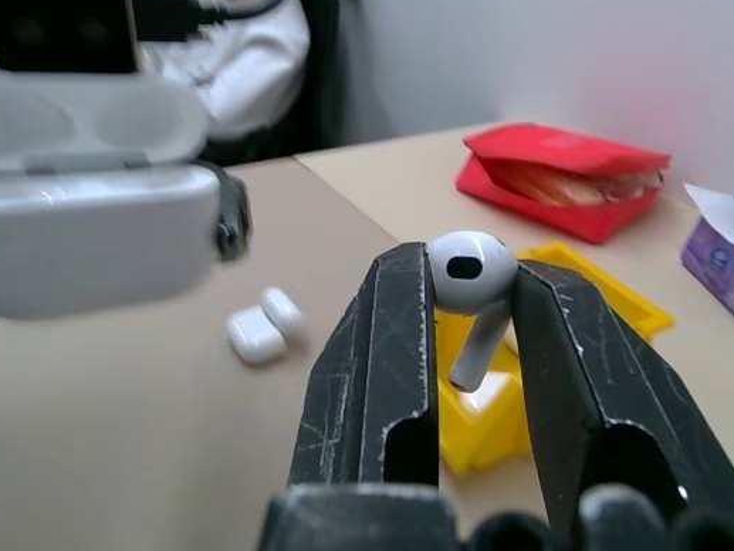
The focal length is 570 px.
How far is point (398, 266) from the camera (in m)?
0.085
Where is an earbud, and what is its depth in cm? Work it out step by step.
Pixel: (473, 267)
Edges: (467, 231), (481, 309)
Size in the image = √((481 − 467)² + (309 − 231)²) = 79 px
Physical size ≈ 1.4 cm
Depth = focal length × physical size ÷ size in the image = 570 × 1.4 ÷ 79 = 10.1 cm
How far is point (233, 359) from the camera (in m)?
0.429
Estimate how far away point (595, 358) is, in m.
0.066
